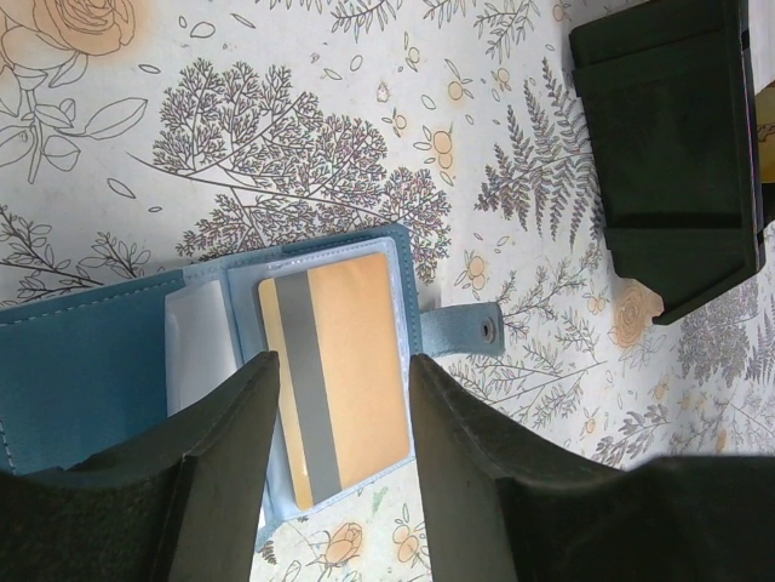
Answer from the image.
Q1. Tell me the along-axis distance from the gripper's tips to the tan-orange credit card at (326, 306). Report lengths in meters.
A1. 0.034

